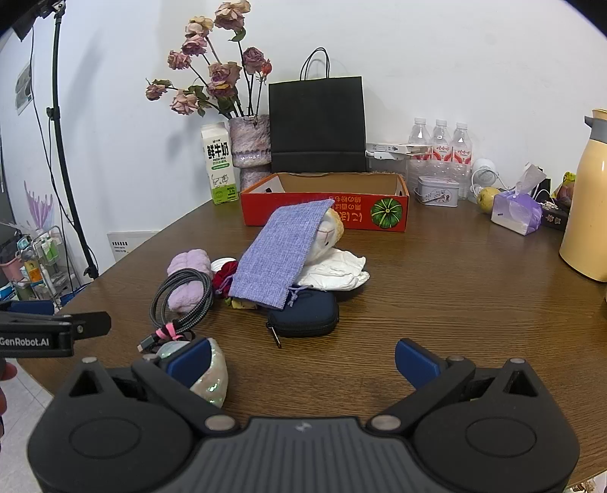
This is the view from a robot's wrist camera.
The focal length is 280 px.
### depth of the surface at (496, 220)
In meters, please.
0.521

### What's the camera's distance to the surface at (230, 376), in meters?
0.240

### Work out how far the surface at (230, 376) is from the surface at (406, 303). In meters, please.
0.210

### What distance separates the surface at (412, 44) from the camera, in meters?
0.539

